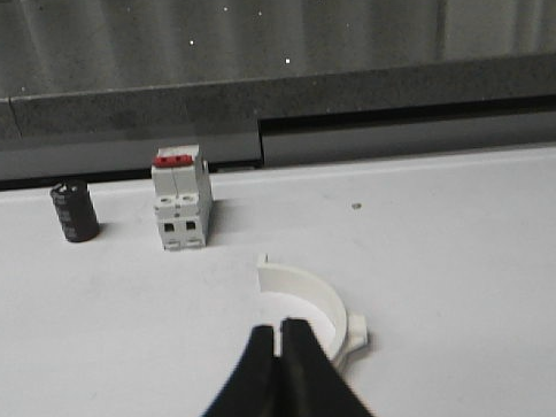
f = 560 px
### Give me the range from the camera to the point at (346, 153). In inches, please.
22.8 inches

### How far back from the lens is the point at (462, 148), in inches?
22.7 inches

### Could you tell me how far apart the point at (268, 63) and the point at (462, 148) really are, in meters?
0.214 meters

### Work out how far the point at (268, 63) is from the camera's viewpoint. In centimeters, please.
56.4 centimeters

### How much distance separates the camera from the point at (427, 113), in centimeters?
56.7 centimeters

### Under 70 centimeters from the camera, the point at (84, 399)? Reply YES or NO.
YES

